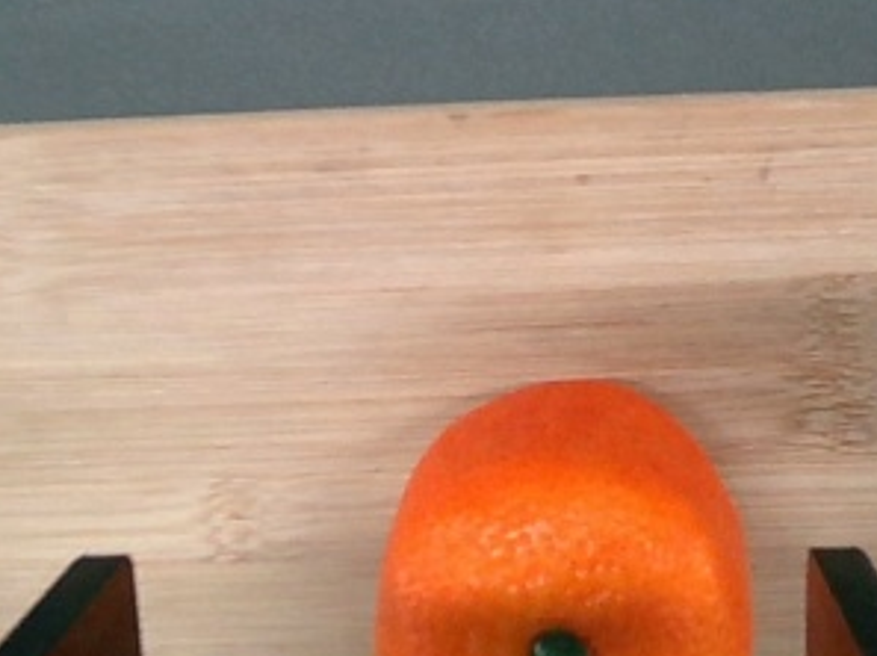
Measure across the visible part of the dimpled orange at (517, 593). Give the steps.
Real span ~ 6.2 cm
Opposite edges: (379, 593), (751, 593)
Span in pixels = 751 - 379 = 372 px
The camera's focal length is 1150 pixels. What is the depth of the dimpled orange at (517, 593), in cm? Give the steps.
Distance = focal length * real span / span in pixels = 1150 * 6.2 / 372 = 19.2 cm
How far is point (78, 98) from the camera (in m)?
0.24
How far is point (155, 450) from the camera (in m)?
0.24
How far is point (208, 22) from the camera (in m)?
0.24
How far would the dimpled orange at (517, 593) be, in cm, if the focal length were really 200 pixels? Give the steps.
Distance = focal length * real span / span in pixels = 200 * 6.2 / 372 = 3.3 cm
